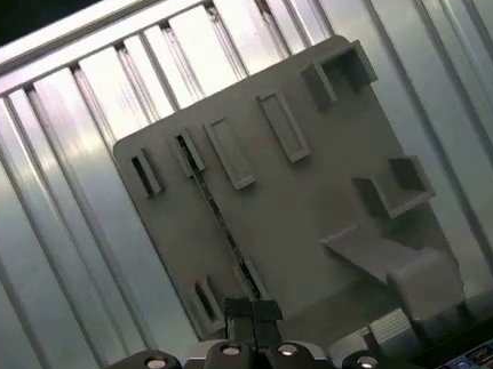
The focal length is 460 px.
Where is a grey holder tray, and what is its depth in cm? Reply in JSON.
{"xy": [295, 151], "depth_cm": 34.8}
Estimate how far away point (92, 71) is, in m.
0.362
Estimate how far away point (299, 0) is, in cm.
37.0
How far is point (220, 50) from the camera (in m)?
0.366
